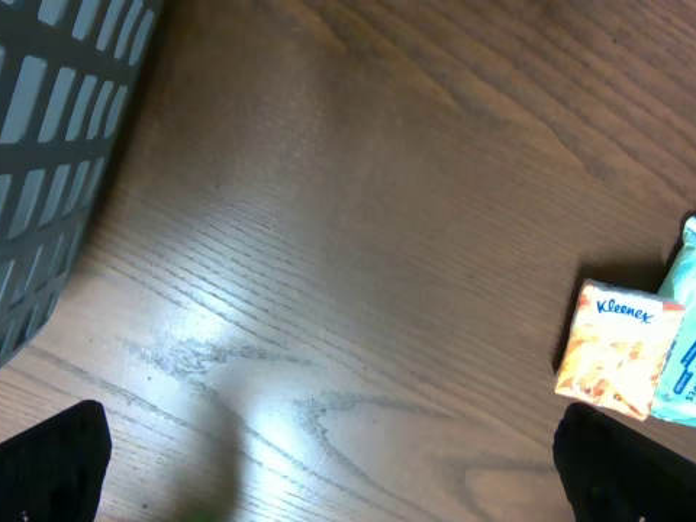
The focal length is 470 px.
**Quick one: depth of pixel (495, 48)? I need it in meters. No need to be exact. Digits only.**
0.28

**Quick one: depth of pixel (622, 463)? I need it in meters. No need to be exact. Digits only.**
0.08

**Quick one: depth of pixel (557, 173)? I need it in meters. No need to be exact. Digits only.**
0.29

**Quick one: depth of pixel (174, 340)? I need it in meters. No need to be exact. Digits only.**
0.30

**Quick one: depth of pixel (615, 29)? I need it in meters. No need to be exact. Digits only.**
0.28

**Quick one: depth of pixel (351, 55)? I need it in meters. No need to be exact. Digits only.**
0.27

